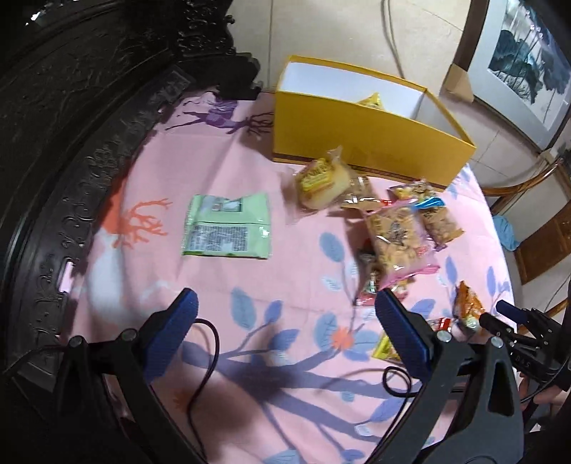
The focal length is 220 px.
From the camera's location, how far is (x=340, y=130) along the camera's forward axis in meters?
0.27

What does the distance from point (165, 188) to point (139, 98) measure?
186 millimetres

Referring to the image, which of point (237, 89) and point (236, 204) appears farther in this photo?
point (237, 89)

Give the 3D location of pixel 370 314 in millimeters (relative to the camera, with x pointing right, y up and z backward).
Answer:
(96, -100, -221)

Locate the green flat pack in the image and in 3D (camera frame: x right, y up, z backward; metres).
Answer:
(227, 225), at (-0.069, 0.002, -0.253)

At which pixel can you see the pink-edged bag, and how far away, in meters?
(396, 243), 0.219 meters

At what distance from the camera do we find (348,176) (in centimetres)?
26.8

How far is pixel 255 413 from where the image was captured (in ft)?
0.52

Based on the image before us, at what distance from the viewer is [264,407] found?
0.534 ft

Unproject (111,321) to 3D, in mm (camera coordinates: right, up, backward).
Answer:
(-209, -114, -185)

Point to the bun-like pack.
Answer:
(321, 186)

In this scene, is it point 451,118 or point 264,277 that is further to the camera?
point 451,118

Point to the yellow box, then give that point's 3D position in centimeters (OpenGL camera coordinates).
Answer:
(360, 139), at (10.6, 12.2, -27.7)

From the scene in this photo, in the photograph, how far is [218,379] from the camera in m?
0.17

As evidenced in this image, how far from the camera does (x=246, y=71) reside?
390 millimetres

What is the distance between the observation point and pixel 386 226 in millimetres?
228

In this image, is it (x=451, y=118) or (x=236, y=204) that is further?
(x=451, y=118)

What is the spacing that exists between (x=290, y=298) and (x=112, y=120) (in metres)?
0.36

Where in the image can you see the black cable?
(216, 351)

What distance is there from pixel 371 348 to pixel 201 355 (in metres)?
0.18

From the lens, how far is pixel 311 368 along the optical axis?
7.46 inches

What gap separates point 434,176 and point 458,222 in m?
0.09
